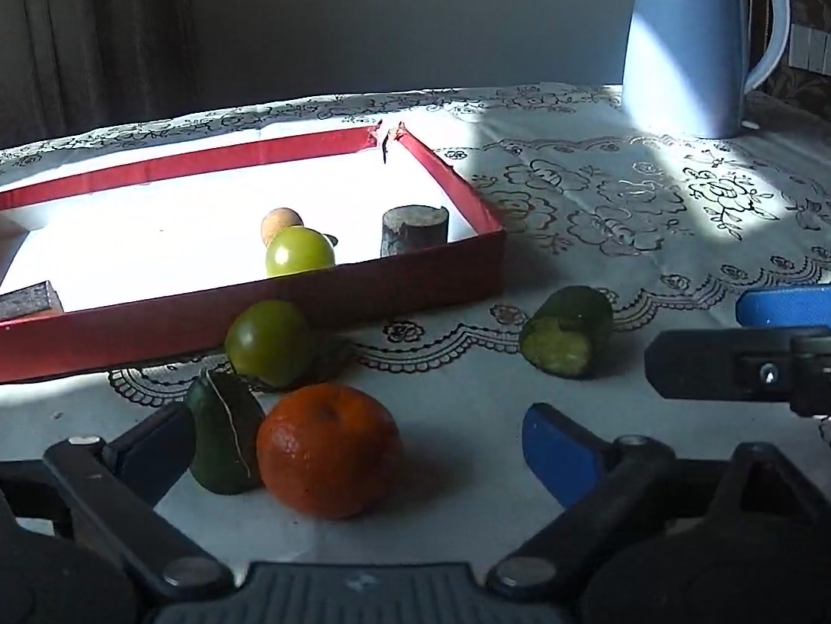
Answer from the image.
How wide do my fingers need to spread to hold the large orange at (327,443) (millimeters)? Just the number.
43
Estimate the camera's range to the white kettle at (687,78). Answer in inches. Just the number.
20.3
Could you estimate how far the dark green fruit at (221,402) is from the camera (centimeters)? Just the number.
17.6
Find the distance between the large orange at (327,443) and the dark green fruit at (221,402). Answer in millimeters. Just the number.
41
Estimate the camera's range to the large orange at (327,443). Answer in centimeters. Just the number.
15.6
